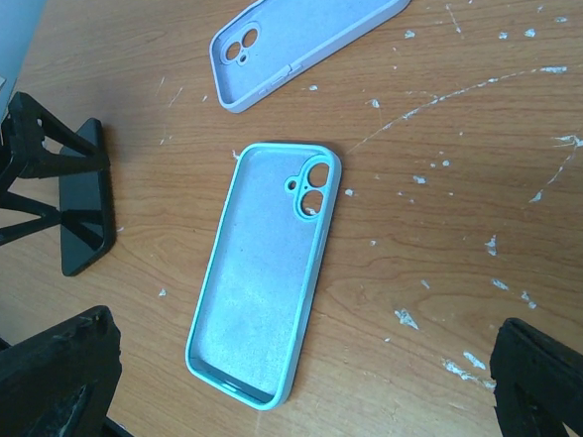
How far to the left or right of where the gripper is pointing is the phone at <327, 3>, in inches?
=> 0.5 in to the right.
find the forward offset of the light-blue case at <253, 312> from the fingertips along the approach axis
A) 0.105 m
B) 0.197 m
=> A
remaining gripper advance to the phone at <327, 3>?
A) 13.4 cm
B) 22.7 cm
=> B
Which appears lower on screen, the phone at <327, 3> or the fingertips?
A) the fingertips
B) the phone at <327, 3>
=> A
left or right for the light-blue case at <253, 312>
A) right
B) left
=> B
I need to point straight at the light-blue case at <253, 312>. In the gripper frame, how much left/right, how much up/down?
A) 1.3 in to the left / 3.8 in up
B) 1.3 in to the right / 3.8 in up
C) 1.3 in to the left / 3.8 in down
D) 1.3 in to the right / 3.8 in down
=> C
